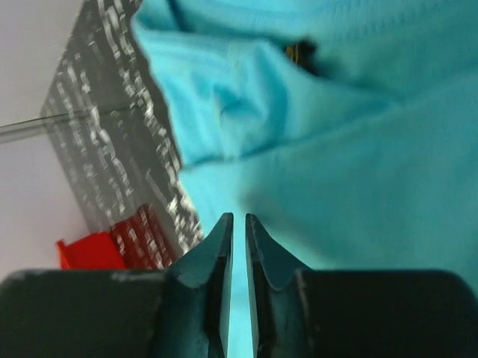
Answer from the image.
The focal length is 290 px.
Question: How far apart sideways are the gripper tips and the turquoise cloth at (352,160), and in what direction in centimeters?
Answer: right by 4.4 cm

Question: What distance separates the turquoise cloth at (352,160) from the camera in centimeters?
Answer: ~11.1 cm

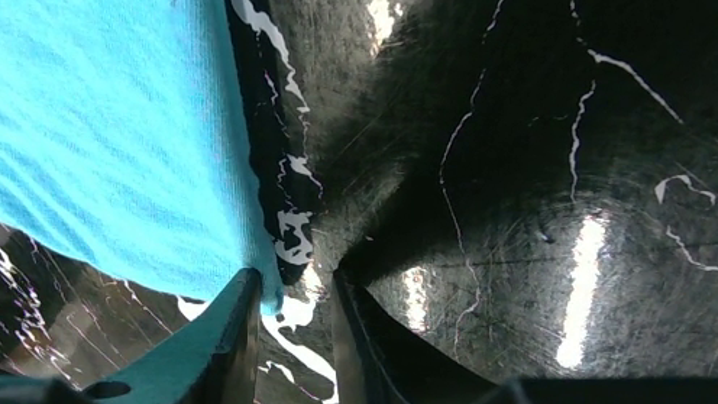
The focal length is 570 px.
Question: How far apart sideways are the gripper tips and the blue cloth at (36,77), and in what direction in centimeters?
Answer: left by 5.7 cm

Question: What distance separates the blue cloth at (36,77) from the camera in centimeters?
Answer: ~12.7 cm

